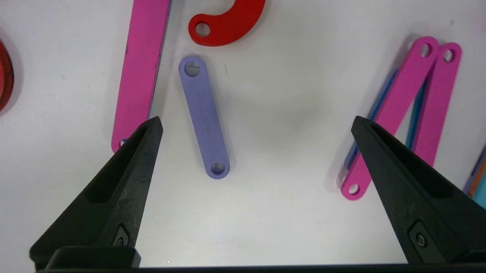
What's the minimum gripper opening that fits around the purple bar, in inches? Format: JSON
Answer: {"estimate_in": 0.7}
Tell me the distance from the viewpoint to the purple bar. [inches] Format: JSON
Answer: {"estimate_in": 6.6}
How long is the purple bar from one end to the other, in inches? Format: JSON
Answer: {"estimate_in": 3.5}
